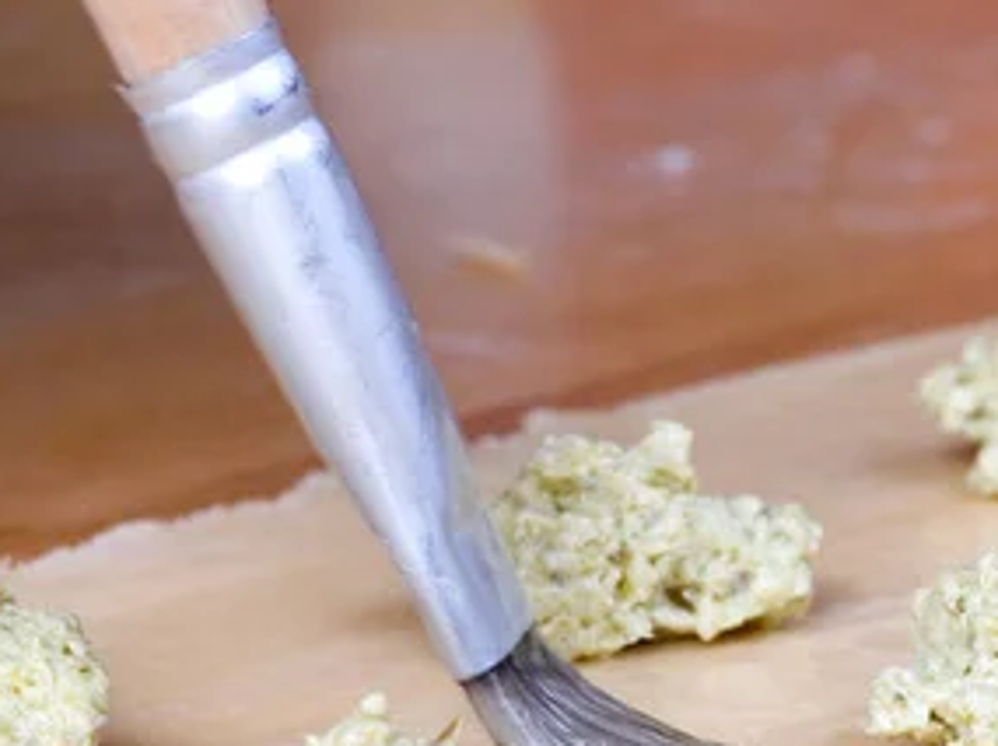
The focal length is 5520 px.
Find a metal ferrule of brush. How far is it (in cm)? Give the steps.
Pixel: (330, 327)
Edge pixels: (197, 61), (499, 663)
Size in the image = √((499 − 197)² + (663 − 61)²) = 674 px
Real size ≈ 4.3 cm
Distance = focal length × real size / size in the image = 5520 × 4.3 / 674 = 35.2 cm
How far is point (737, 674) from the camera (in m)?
0.378
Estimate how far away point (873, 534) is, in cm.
41.1
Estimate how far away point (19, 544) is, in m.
0.415
